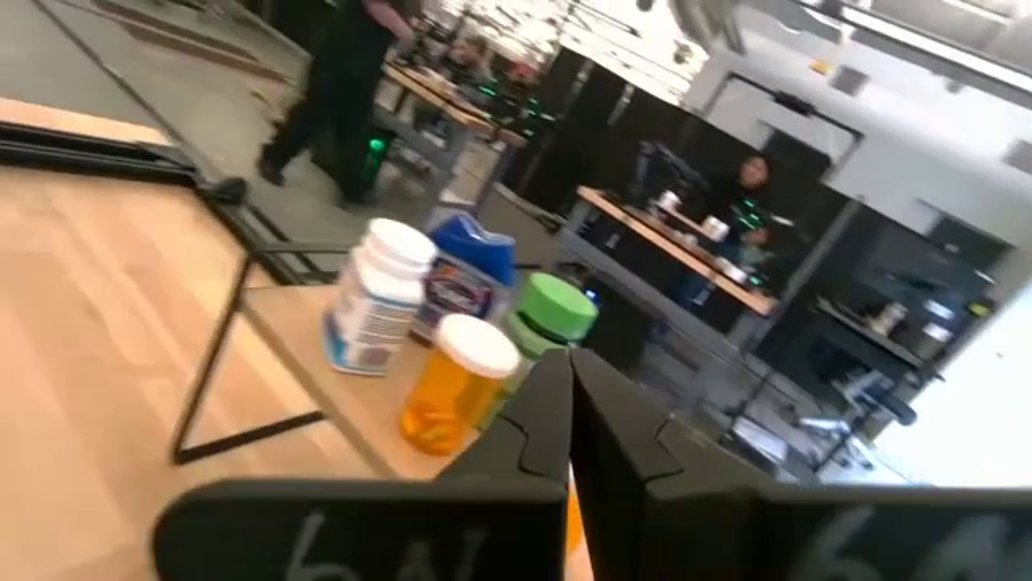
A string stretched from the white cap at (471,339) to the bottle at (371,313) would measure 60 millimeters.
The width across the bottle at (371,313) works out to 50 millimeters.
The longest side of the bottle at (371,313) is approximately 90 millimeters.
